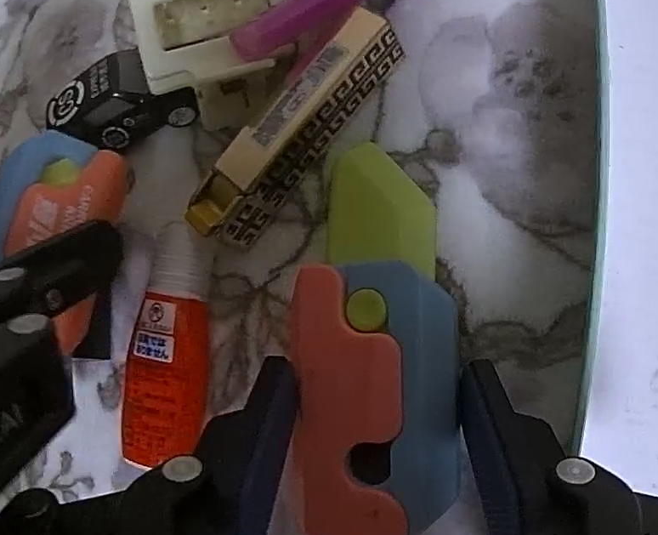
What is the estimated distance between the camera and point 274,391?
10.5 cm

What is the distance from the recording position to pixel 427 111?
145mm

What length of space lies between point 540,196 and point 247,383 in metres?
0.097

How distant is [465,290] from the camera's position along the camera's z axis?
13.3 centimetres

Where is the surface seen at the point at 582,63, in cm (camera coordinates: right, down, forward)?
(7.3, -5.8, 13.0)

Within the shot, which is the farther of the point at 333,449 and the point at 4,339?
the point at 333,449

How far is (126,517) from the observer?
6.8 cm

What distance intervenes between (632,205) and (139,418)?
145mm

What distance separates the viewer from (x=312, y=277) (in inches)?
4.95

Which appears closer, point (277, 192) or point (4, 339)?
point (4, 339)

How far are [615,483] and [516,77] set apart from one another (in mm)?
112

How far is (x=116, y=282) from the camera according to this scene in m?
0.174

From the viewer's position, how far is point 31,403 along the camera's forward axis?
7.1 centimetres

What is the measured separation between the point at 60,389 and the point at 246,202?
0.260ft

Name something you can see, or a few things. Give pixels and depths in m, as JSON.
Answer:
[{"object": "orange glue bottle", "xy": [164, 375], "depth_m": 0.140}]

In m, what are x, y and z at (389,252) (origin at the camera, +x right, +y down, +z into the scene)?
(0.015, -0.004, 0.128)

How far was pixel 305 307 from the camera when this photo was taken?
12.4 cm

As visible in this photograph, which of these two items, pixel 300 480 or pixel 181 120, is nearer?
pixel 300 480
